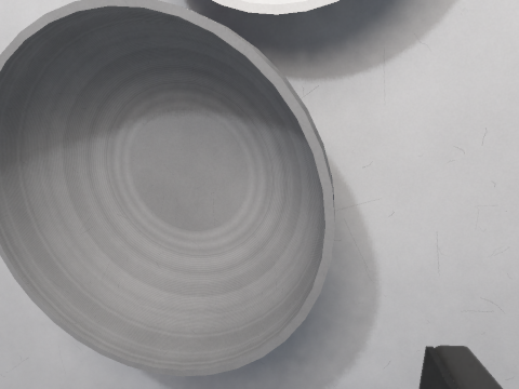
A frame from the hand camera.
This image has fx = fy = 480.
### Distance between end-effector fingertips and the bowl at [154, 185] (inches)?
4.7

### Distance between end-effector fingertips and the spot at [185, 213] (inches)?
4.4

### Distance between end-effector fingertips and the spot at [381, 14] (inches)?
5.3

